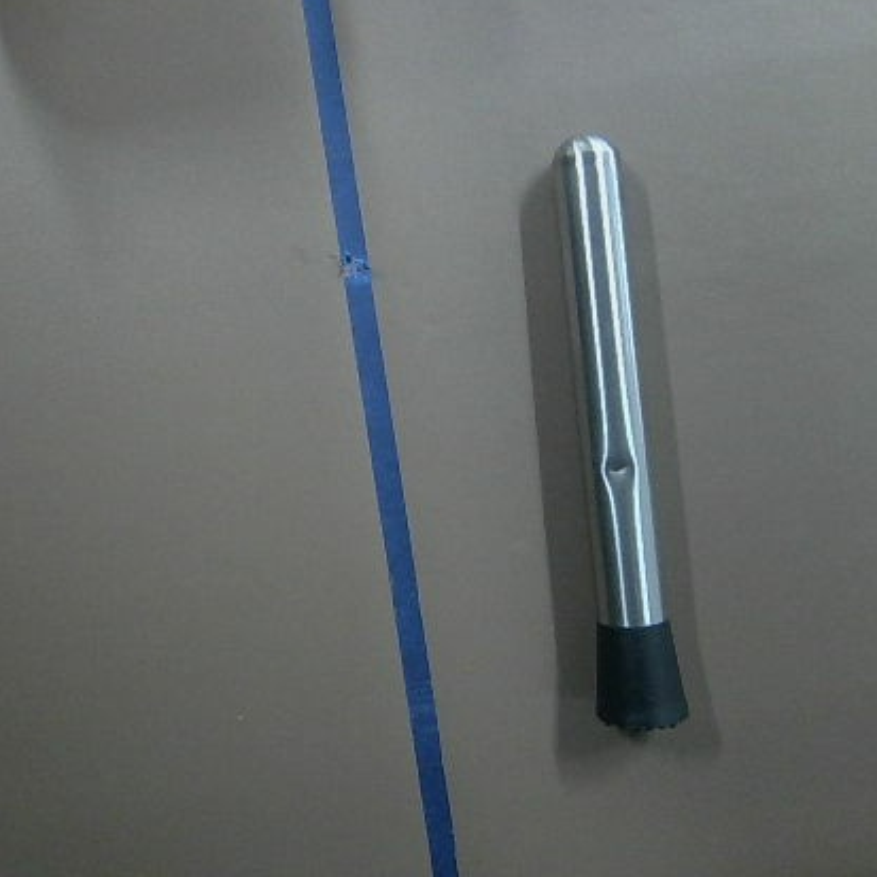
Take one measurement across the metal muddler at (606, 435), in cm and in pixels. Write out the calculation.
Real size ~ 20.6 cm
Edge pixels: (569, 141), (644, 729)
Apparent size = sqrt((644 - 569)**2 + (729 - 141)**2) = 593 px
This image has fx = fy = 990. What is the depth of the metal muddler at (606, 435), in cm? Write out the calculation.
Depth = focal length * real size / apparent size = 990 * 20.6 / 593 = 34.4 cm
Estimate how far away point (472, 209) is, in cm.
36.2
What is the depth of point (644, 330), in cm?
36.4
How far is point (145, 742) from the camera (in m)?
0.364
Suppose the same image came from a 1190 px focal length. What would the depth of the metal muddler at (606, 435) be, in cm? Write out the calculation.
Depth = focal length * real size / apparent size = 1190 * 20.6 / 593 = 41.3 cm
